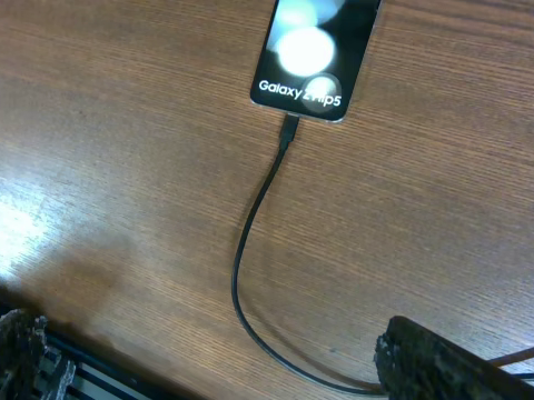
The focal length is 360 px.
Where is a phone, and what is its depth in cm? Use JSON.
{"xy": [319, 32], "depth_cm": 25.4}
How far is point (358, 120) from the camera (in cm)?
25.3
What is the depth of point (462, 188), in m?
0.235
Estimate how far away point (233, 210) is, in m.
0.283
